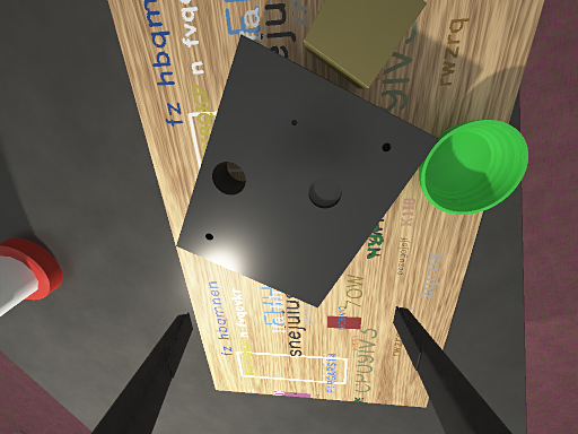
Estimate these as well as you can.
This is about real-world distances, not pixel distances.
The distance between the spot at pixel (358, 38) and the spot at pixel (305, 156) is 8.7 centimetres.
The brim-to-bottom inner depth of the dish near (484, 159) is 2.8 centimetres.
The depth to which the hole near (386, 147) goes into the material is 1.2 centimetres.
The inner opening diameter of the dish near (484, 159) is 7.5 centimetres.
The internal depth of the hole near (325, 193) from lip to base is 0.5 centimetres.
